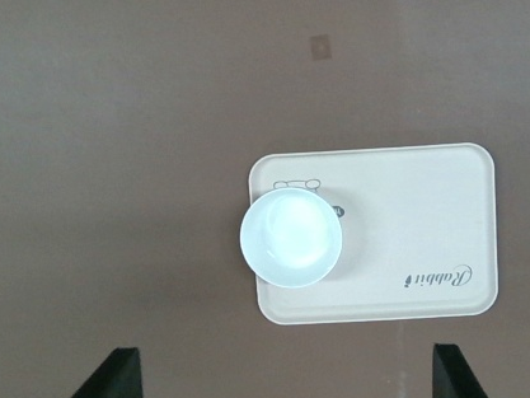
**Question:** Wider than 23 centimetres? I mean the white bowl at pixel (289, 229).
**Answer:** No.

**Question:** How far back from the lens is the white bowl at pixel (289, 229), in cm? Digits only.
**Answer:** 61.6

